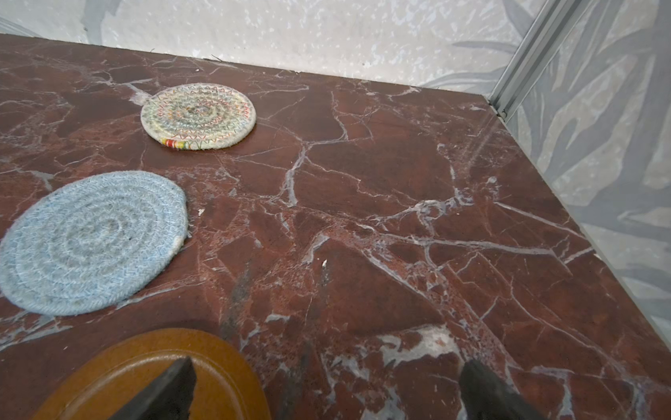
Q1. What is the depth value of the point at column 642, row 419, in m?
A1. Depth: 0.167 metres.

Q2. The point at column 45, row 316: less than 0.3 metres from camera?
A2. yep

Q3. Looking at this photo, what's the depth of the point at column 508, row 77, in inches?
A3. Approximately 16.8 inches.

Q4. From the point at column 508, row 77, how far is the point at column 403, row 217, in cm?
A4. roughly 34.1 centimetres

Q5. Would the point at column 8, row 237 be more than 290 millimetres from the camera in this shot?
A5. nope

